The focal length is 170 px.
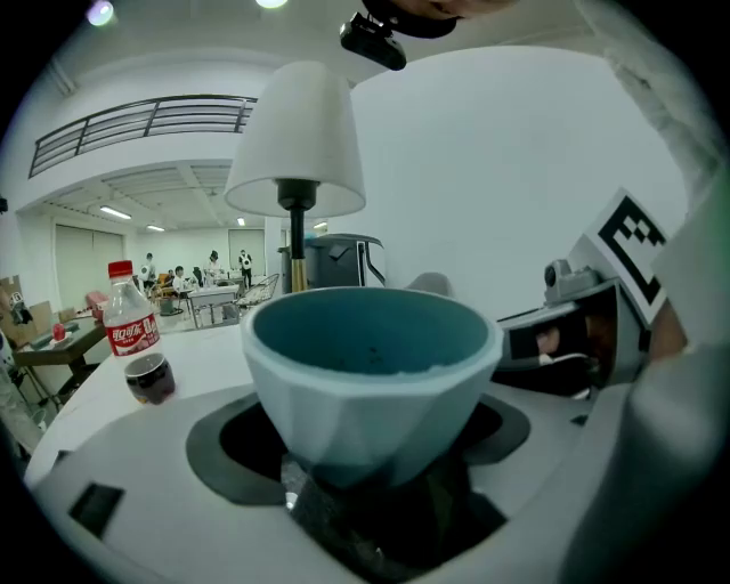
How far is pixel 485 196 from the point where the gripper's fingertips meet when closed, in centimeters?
133.7

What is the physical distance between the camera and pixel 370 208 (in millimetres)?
1813

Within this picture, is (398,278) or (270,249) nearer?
(398,278)

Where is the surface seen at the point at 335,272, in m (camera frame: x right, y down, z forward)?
(-0.217, -0.158, 1.206)

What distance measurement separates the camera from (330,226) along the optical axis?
2.559m

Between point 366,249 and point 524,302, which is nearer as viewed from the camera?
point 524,302

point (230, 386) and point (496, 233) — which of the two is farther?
point (496, 233)

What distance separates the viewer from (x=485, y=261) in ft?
3.293

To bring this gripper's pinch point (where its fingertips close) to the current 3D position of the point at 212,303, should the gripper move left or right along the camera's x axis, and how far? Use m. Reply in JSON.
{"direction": "left", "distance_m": 2.234}

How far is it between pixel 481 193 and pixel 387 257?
997 mm

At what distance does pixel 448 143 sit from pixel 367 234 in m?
1.192

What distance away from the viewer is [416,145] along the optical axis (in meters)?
1.231

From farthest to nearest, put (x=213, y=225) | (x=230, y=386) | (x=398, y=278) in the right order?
(x=213, y=225) > (x=398, y=278) > (x=230, y=386)

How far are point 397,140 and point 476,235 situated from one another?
1.269m

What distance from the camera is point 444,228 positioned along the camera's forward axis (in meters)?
1.201

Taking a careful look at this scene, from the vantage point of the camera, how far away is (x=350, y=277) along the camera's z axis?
4.154 feet

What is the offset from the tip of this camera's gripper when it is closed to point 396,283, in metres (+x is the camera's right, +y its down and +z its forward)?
(0.278, -0.158, 1.524)

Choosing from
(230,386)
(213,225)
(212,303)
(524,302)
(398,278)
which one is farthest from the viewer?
(213,225)

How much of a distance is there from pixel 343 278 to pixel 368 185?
1.280 m

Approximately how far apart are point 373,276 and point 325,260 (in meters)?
0.423

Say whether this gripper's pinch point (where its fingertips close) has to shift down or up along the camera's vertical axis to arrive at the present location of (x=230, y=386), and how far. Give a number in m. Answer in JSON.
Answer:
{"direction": "down", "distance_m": 0.065}

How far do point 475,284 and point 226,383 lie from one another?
1.309m

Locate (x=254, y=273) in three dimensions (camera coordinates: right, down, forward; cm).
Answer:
(-425.7, -81.0, 590.5)

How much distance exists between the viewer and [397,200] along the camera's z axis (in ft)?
4.946

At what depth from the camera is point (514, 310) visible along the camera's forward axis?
88.4 centimetres

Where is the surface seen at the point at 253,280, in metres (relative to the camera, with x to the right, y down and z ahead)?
(-4.308, -0.549, 5.915)

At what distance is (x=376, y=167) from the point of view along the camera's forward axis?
1.646 m
